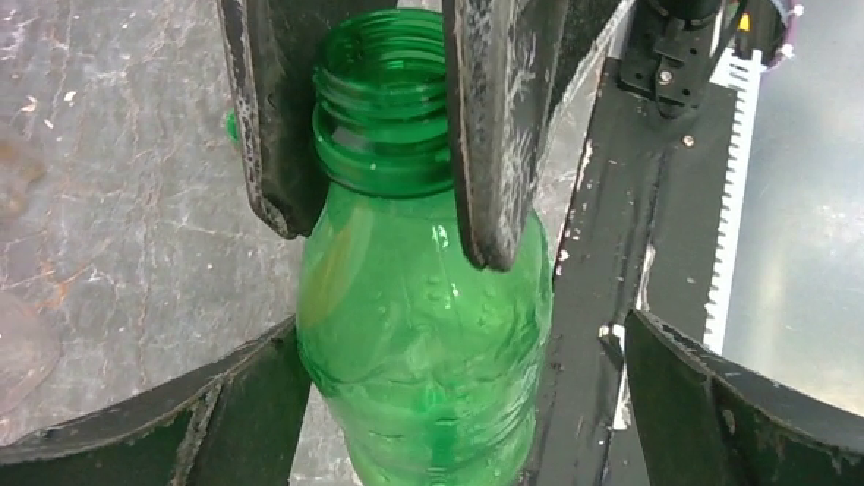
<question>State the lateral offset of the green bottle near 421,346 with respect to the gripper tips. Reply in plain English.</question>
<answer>About 0.3 inches left.</answer>
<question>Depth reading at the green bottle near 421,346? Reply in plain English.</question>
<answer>Approximately 4.2 inches.</answer>
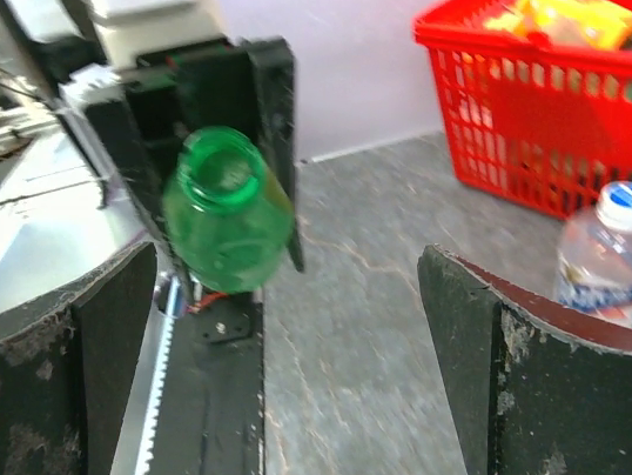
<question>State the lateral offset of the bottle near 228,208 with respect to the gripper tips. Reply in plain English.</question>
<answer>About 0.8 inches left.</answer>
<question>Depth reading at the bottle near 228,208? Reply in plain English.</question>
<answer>Approximately 6.7 inches.</answer>
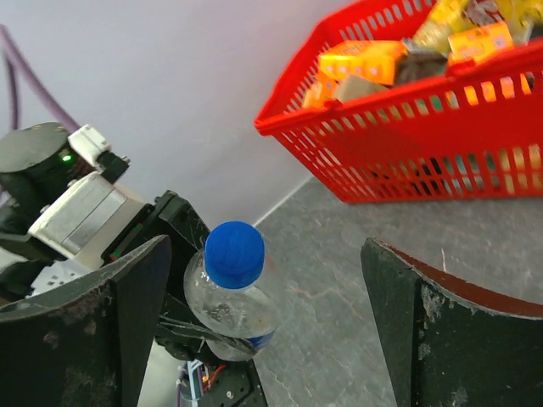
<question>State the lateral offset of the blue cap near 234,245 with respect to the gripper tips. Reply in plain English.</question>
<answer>About 0.6 inches left.</answer>
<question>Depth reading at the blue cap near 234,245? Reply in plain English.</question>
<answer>Approximately 6.3 inches.</answer>
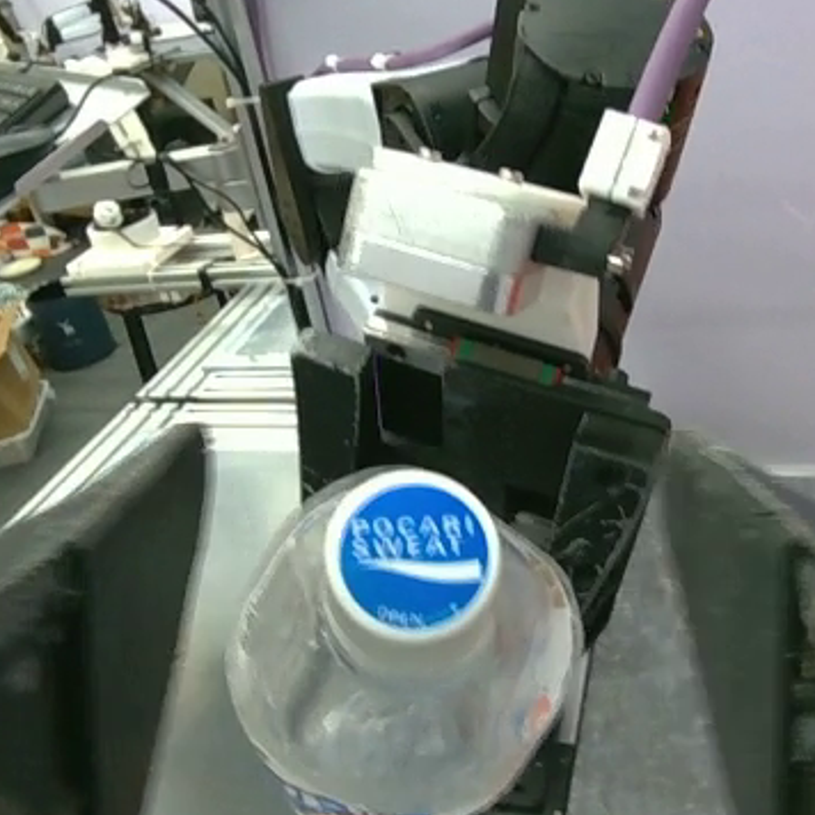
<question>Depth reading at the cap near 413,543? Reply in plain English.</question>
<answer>Approximately 5.9 inches.</answer>
